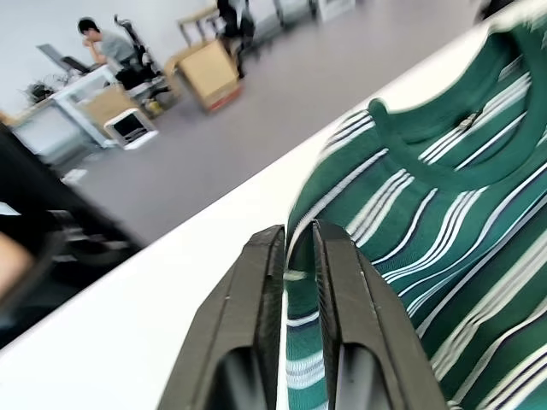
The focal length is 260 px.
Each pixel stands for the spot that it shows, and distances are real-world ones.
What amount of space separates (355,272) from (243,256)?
1.23 inches

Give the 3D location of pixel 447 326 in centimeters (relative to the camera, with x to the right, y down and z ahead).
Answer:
(11.6, 7.6, 18.2)

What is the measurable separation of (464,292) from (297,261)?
0.507 ft

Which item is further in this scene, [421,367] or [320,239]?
[320,239]

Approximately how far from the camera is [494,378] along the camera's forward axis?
0.162 meters

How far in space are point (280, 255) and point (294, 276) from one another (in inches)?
1.08

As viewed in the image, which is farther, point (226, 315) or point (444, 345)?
point (444, 345)

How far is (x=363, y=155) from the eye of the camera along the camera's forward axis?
126 mm

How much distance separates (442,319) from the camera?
0.184m

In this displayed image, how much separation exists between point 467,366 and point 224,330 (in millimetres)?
192

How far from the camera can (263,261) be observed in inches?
2.78

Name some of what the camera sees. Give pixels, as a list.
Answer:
- collar (452, 145)

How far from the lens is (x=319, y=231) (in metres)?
0.085

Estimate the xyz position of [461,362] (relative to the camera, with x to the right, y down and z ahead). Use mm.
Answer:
(119, 96, 173)

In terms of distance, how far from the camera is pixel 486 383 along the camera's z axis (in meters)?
0.162

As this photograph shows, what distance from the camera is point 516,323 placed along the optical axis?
0.576ft

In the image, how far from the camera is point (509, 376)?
0.526ft

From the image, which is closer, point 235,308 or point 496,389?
point 235,308
